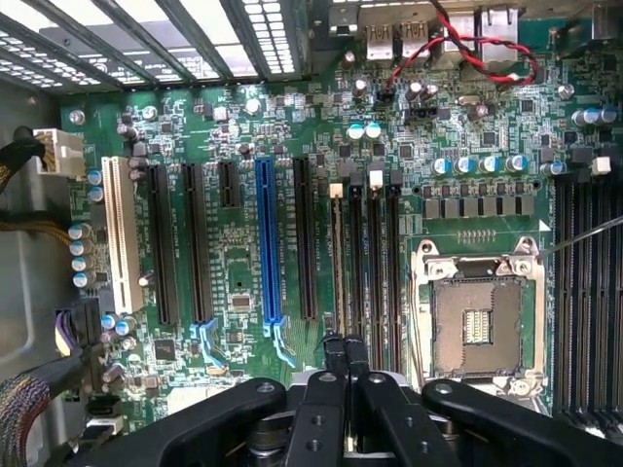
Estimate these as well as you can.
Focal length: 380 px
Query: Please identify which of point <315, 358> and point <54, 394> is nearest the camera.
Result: Point <54, 394>.
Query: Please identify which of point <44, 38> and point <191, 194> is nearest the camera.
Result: Point <44, 38>.
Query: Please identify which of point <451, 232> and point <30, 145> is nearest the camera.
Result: Point <30, 145>.
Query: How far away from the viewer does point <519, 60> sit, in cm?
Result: 20.5 cm.
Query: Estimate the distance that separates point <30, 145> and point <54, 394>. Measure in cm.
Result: 10.8 cm.
